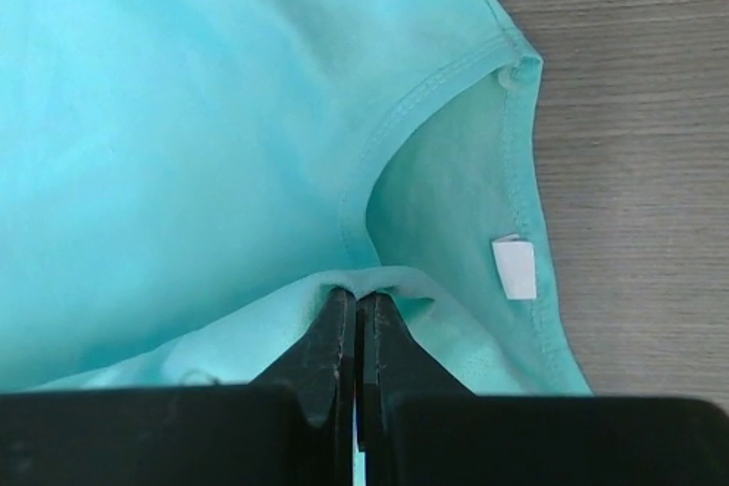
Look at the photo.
Query: Which direction, right or left, gets the small white label over to the cloth @ (197, 106)?
Result: Left.
Query: Looking at the gripper camera image, is the small white label narrower than 3 cm?
Result: Yes.
Query: Measured from the small white label, is the cloth @ (197, 106) up or down in the camera frame?
Result: Up.
